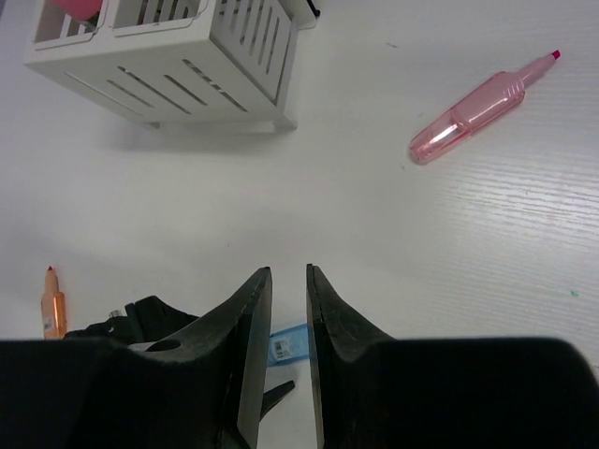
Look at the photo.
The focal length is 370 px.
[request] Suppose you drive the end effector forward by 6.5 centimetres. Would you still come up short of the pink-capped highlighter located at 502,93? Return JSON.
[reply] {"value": true}
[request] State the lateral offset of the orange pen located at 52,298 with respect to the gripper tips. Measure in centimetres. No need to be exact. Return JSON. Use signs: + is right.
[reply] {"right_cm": -27}
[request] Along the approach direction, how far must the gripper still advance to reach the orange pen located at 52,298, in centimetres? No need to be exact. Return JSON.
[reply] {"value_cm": 12}
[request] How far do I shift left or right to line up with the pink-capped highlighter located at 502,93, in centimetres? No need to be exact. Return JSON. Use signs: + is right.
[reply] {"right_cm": 15}
